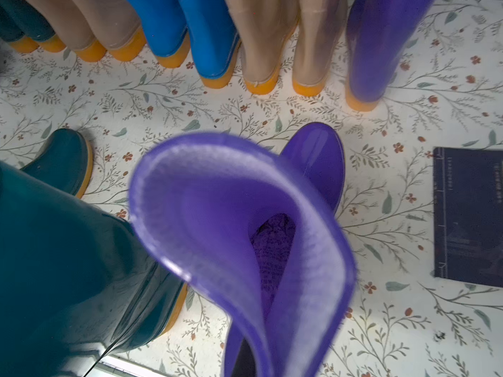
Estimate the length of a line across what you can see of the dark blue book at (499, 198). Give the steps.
Physical span: about 18.1 cm
Edge pixels: (499, 150), (500, 287)
Span in pixels = sqrt((500 - 499)^2 + (287 - 150)^2) = 137 px
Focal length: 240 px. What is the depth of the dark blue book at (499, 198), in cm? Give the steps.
Distance from the camera = focal length * physical span / span in pixels = 240 * 18.1 / 137 = 31.7 cm
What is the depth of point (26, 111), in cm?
45.9
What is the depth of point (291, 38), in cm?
45.0
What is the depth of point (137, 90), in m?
0.450
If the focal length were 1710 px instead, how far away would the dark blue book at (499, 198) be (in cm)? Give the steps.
Distance from the camera = focal length * physical span / span in pixels = 1710 * 18.1 / 137 = 225.9 cm
